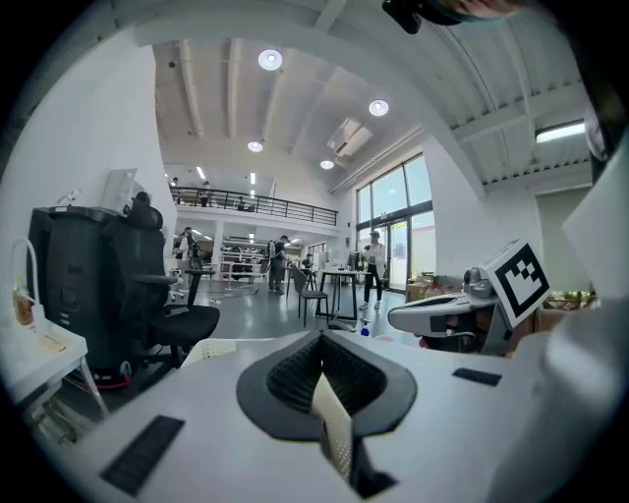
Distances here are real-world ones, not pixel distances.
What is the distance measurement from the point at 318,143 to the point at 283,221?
11.432 ft

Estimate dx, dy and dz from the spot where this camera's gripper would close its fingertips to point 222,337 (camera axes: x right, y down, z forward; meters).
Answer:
(-1.057, 0.860, 1.249)

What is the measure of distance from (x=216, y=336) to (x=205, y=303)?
1.42 metres

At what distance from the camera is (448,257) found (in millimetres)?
2735

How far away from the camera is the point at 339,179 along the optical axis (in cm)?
659.0

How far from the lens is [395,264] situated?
443.3cm

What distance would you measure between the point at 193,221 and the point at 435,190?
816.6cm

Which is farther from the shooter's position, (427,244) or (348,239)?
(348,239)

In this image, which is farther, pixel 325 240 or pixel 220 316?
pixel 325 240

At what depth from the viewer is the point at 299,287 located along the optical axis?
1920 mm

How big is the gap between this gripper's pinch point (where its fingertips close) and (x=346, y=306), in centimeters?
294.8

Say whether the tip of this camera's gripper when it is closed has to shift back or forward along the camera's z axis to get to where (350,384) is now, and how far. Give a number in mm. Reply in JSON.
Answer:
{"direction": "back", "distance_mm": 40}

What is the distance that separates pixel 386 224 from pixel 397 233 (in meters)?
0.53

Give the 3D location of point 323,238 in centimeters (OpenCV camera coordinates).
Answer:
(31.3, -81.4, 702.3)

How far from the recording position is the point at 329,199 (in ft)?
22.41

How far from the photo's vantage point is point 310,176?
6.37 m

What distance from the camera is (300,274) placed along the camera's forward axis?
6.154 ft

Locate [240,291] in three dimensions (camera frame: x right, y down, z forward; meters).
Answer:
(-2.058, 0.966, 3.656)

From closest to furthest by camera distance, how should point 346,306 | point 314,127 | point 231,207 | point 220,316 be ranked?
1. point 220,316
2. point 346,306
3. point 314,127
4. point 231,207

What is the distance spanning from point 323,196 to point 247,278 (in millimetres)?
4933

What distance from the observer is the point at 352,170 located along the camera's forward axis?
18.137ft

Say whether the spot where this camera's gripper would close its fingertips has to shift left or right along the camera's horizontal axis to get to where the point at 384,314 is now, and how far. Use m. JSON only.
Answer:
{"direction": "right", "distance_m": 1.186}

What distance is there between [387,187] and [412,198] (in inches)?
46.86

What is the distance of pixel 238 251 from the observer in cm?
551.1

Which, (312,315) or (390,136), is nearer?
(312,315)

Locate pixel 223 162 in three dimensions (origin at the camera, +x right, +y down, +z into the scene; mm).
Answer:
(-3890, -3863, 4974)

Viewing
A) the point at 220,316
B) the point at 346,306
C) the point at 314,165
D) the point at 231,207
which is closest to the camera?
the point at 220,316
